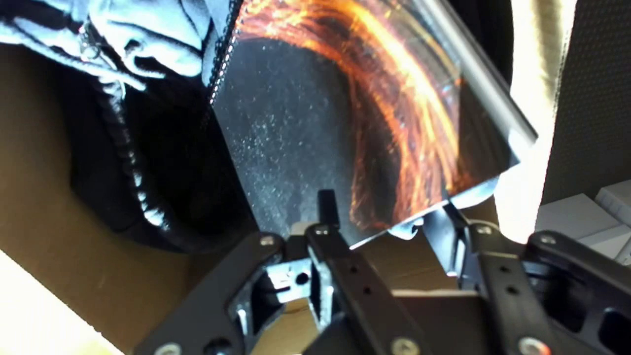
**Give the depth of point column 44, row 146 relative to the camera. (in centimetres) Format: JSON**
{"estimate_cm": 24.3}

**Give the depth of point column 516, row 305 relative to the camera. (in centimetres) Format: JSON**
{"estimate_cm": 8.3}

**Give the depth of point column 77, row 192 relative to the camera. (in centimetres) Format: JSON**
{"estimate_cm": 25.9}

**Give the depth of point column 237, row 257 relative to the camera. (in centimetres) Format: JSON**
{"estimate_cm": 10.9}

